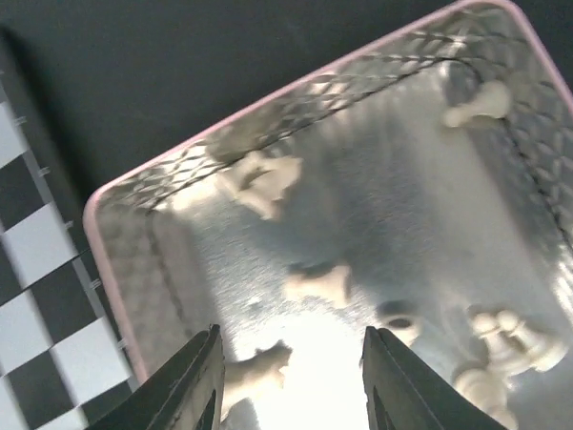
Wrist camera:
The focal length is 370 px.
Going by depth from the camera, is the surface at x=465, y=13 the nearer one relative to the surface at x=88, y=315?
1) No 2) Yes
2) Yes
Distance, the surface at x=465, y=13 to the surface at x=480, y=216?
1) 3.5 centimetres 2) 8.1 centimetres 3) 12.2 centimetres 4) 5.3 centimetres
2) 8.1 centimetres
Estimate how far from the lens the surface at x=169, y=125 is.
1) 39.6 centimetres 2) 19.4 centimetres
2) 19.4 centimetres
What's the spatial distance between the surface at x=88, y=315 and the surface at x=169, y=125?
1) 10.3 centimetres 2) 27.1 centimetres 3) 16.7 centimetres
1) 10.3 centimetres
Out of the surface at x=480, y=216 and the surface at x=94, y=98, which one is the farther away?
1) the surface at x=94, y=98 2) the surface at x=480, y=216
1) the surface at x=94, y=98
